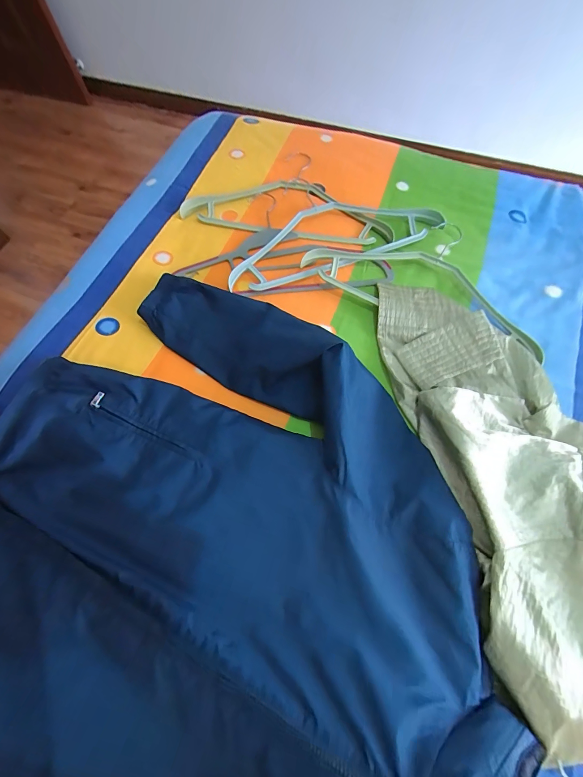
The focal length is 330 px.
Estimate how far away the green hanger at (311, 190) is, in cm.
62.6
